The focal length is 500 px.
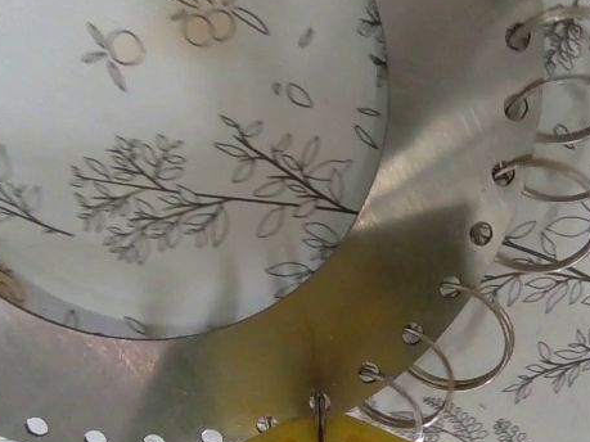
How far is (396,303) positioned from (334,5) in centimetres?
5.5

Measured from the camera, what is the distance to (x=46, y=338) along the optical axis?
99 mm

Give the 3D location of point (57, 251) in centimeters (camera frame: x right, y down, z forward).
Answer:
(-4.6, 0.6, 9.7)

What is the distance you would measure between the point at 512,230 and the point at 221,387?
0.217 ft

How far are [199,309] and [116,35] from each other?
0.052m

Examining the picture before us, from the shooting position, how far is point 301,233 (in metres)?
0.097

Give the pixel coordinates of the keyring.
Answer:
[450, 380]

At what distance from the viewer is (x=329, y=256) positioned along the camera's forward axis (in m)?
0.097

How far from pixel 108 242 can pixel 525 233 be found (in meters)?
0.081

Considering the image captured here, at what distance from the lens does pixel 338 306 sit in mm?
97

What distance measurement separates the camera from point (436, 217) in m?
0.093

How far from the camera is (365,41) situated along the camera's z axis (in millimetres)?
89

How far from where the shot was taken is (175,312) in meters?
0.101

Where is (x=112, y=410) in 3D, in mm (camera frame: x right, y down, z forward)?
(-38, 39, 102)

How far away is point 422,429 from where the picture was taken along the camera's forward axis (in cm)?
10.8
